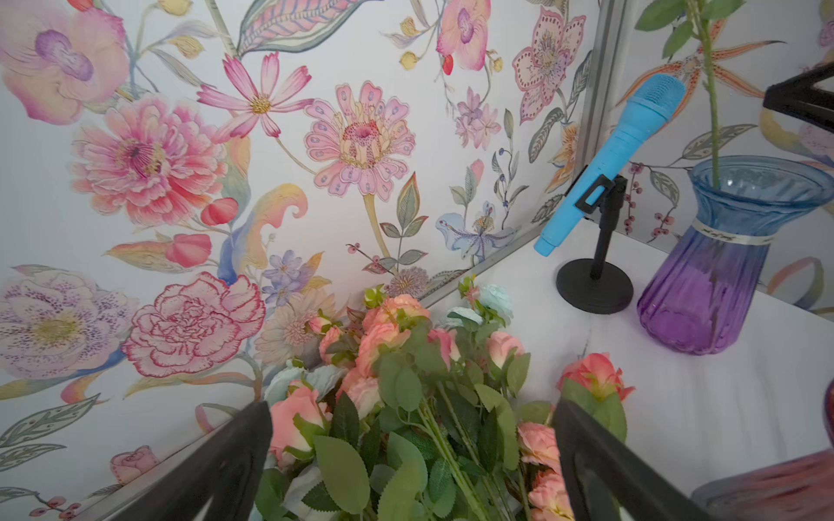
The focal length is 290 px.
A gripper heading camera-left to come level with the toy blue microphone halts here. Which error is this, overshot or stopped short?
Overshot
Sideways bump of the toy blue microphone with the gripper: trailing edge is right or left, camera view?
Left
